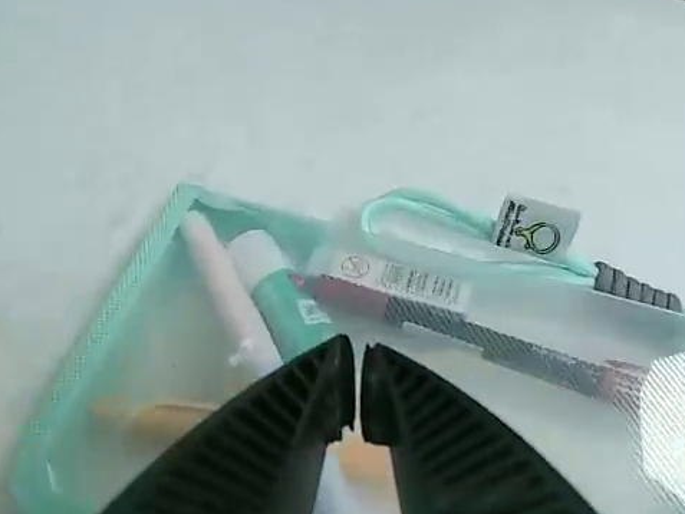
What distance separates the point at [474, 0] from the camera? It's roughly 0.375 m from the lens.
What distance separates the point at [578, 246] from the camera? It's roughly 0.258 m from the lens.
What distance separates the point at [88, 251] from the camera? It's roughly 0.250 m from the lens.
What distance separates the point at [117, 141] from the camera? It's roughly 0.287 m from the lens.
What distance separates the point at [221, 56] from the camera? It's roughly 0.329 m from the lens.
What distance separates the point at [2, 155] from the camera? It's roughly 0.280 m from the lens.
